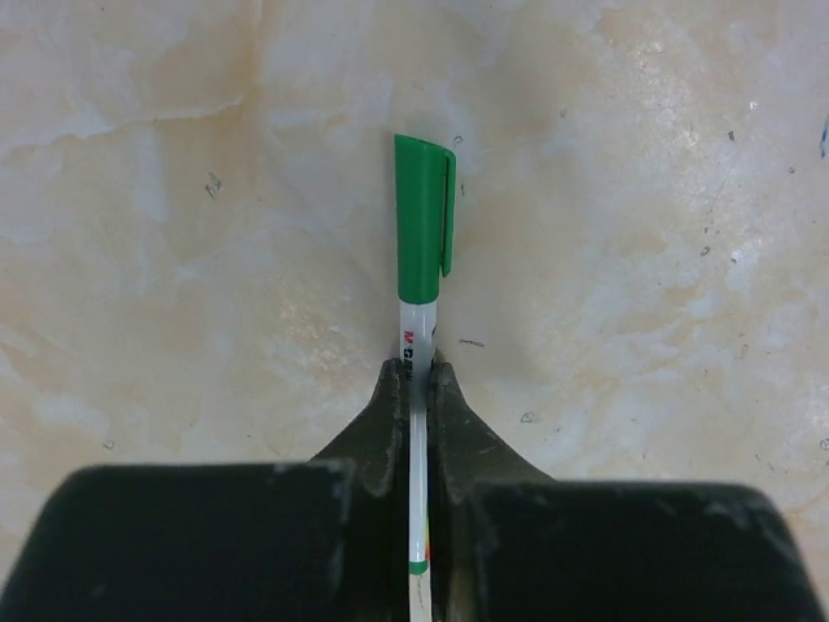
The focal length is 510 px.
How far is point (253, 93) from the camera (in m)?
0.126
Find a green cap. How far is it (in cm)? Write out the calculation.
Pixel: (424, 165)
Opposite edges: (425, 141), (425, 302)
Apparent span = 302 - 141 = 161 px
True span: about 4.1 cm
Depth = focal length * true span / apparent span = 510 * 4.1 / 161 = 13.0 cm
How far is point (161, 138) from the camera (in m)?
0.131
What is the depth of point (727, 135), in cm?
12.1
